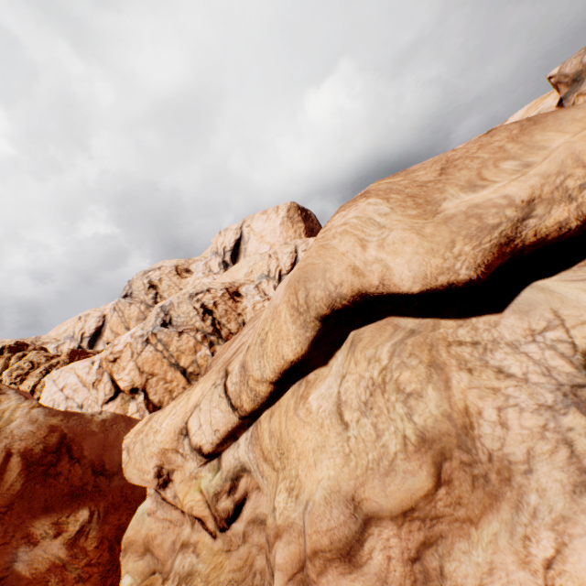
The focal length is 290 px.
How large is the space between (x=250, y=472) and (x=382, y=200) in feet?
28.5

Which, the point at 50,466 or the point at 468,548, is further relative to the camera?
the point at 50,466

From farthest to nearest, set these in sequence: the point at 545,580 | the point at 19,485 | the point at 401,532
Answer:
the point at 19,485, the point at 401,532, the point at 545,580

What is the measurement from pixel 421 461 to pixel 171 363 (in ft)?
122

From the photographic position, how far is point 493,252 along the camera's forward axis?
18.2ft

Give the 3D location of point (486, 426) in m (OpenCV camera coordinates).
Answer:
(3.32, 2.28, 5.02)

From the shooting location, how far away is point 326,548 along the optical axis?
5980 mm

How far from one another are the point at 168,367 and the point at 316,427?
1399 inches

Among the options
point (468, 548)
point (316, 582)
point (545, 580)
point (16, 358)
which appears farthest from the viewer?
point (16, 358)

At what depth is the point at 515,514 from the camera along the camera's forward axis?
157 inches

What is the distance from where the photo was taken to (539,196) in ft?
17.5

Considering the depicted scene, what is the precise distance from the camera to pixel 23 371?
53375mm

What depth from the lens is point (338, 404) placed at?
22.3 ft

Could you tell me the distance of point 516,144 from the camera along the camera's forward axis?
655 cm

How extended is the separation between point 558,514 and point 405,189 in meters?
6.46

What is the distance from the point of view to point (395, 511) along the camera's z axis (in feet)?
18.7

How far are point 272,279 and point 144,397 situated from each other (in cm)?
2402

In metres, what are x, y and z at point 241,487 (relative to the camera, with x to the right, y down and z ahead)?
(-1.58, 5.92, 8.92)

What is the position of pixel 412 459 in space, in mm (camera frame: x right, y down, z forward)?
(2369, 3295, 5809)

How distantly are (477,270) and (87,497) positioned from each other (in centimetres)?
2078

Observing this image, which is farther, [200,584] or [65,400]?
[65,400]

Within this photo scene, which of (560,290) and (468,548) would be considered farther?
(560,290)

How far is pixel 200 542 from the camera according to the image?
392 inches
